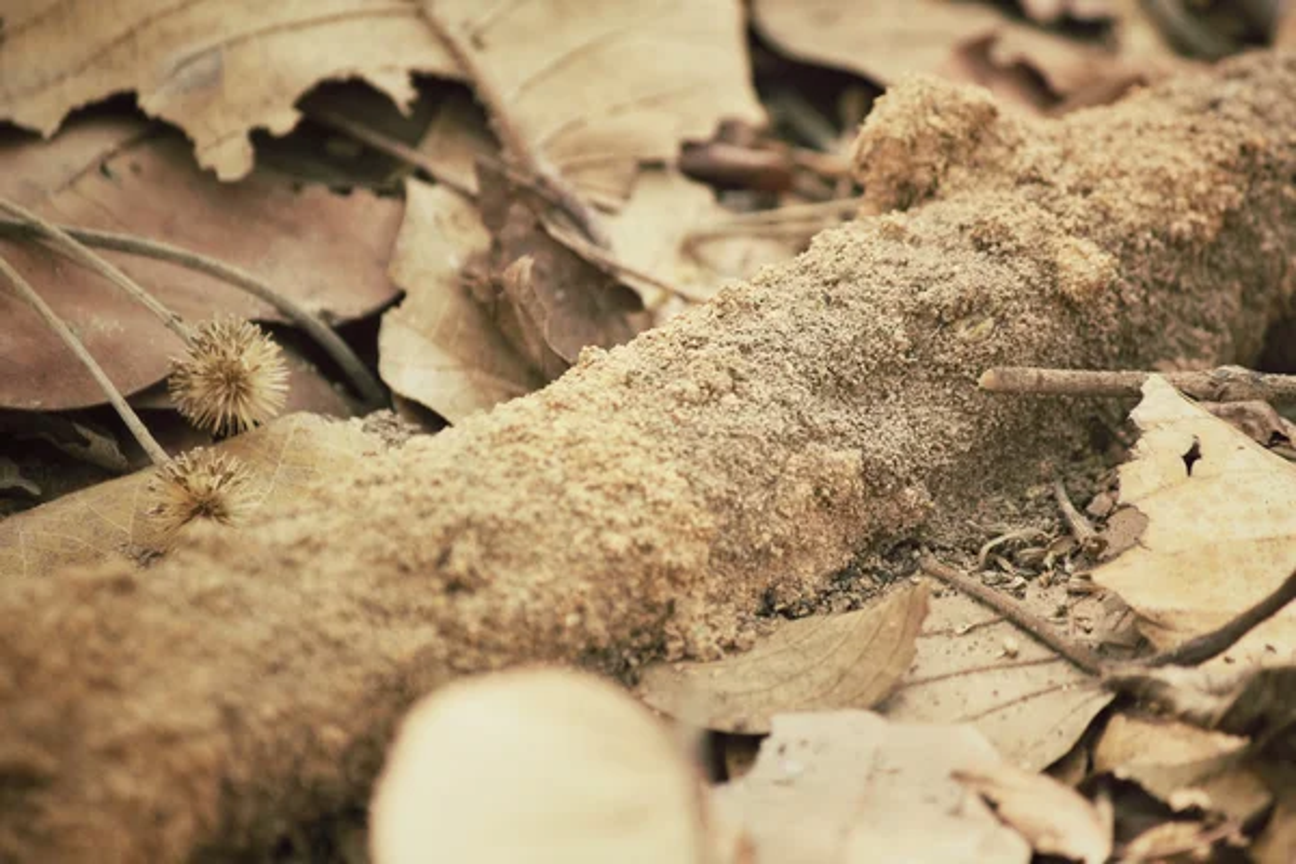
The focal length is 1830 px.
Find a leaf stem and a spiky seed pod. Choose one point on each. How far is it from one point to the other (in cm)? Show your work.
Leaf stem: at (1016, 616), depth ≈ 25.8 cm
Spiky seed pod: at (230, 376), depth ≈ 28.1 cm
Difference across the image ≈ 12.1 cm
Depth difference = 28.1 - 25.8 = 2.3 cm
Total distance = √(difference across the image² + depth difference²) = √(12.1² + 2.3²) = 12.3 cm
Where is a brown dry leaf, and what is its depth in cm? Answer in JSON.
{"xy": [795, 668], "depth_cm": 24.9}
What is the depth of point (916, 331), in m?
0.277
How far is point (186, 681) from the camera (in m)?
0.219
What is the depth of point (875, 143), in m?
0.311
